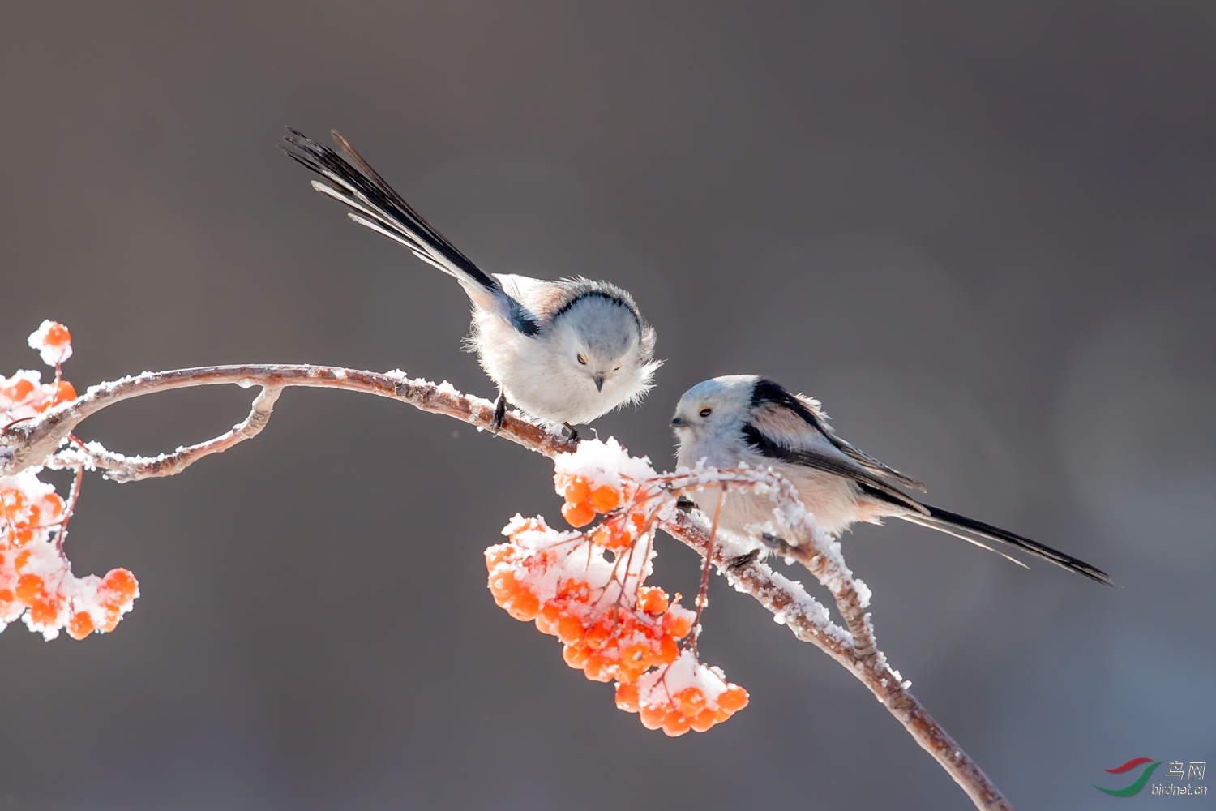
- Width of the long-tailed tit near (814, 465) greater than 2 cm? Return a boolean.
= True
- Could you tell me how long the long-tailed tit near (814, 465) is in the real world? I need it in centimetres.
= 13.8
